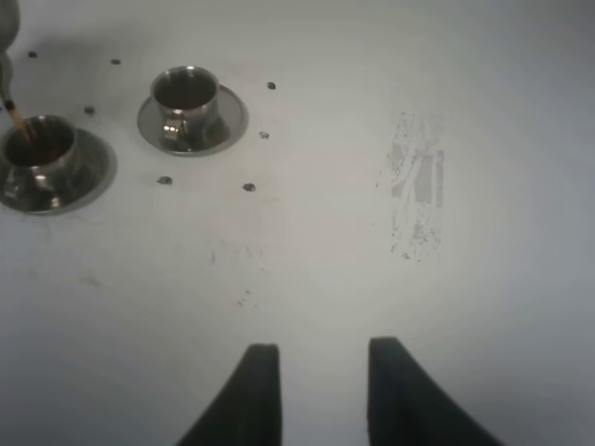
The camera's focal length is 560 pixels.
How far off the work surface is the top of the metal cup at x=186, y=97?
4.1 centimetres

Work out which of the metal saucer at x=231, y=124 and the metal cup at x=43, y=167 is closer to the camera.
the metal cup

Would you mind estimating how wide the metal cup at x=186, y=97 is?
4.7 centimetres

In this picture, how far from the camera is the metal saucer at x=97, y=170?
45.9 centimetres

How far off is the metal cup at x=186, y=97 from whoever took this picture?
47.9 centimetres

